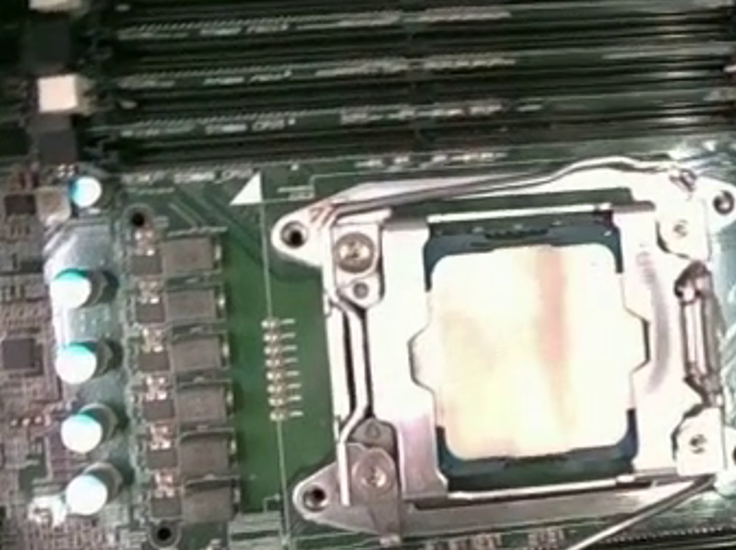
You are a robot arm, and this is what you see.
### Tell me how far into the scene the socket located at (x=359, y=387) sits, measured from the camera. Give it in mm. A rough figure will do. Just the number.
181

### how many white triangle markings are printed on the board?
There is one white triangle printed on the board.

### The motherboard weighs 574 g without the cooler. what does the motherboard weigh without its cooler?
It weighs 574 g without the cooler.

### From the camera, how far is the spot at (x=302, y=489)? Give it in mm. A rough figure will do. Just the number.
184

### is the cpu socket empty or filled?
It's filled, with a processor sitting in the frame.

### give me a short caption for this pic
A processor held in a metal socket frame on a green motherboard, next to a row of memory slots.

